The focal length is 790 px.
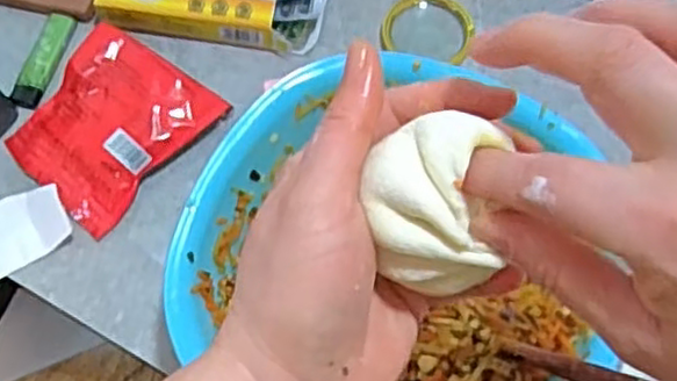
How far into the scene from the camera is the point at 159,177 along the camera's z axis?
57.3 centimetres

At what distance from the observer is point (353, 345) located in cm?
25.9

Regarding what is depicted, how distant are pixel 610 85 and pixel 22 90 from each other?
1.633ft

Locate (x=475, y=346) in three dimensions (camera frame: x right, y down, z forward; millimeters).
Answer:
(76, 87, 451)

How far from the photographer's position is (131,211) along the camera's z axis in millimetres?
565

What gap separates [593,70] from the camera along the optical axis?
0.713 feet

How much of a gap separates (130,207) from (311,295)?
0.35 metres

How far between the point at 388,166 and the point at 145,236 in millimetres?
344

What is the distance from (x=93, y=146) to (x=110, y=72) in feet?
0.19

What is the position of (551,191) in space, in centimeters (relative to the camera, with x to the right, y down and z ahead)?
(5.9, 0.0, 22.5)

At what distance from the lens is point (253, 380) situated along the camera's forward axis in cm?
25.1

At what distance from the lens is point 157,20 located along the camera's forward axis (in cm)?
61.4

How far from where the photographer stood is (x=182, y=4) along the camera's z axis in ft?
1.98

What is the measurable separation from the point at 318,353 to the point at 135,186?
35.2 cm

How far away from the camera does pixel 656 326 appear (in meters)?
0.22

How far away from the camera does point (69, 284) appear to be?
547mm

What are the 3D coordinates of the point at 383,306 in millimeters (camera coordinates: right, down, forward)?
(16, 41, 287)
